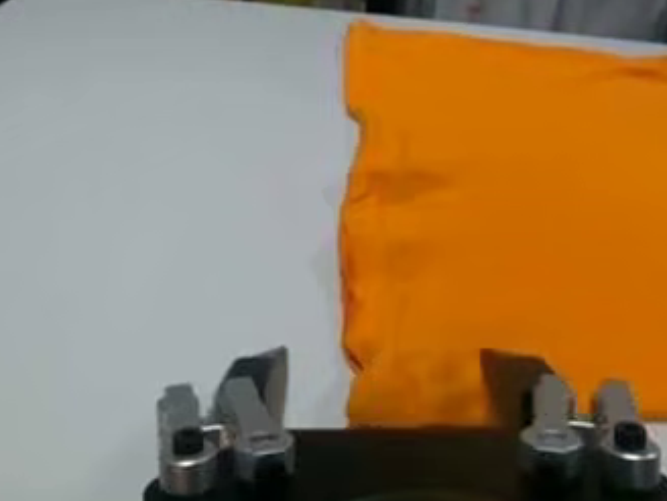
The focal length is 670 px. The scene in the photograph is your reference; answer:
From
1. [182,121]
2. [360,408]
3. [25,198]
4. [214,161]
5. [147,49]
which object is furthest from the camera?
[147,49]

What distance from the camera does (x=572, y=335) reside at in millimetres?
263

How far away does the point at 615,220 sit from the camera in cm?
34.2

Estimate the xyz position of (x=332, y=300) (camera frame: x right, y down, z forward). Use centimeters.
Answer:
(0.0, 2.0, 27.3)

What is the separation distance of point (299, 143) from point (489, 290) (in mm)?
159

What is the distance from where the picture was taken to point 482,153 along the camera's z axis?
0.397m

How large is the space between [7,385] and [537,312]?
197 mm

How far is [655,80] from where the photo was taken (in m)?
0.548

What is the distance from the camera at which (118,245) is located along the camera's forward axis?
0.293m

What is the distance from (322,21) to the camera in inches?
23.94

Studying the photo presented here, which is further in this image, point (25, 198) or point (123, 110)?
point (123, 110)

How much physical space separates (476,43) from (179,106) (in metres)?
0.281

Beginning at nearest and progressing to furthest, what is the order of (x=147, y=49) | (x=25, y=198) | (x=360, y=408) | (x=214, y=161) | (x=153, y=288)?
(x=360, y=408) → (x=153, y=288) → (x=25, y=198) → (x=214, y=161) → (x=147, y=49)

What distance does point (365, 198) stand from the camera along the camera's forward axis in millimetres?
334

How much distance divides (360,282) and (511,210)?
10.9 centimetres

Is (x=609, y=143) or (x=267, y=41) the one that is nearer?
(x=609, y=143)

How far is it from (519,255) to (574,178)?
0.100 meters

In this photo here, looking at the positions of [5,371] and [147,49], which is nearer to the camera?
[5,371]

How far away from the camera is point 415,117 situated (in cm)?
43.0

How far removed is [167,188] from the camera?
0.336 m

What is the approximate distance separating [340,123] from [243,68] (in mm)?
110

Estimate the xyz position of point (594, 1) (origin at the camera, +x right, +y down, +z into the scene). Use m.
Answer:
(0.756, -0.718, 1.877)

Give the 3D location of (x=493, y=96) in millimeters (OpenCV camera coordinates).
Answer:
(116, -111, 478)
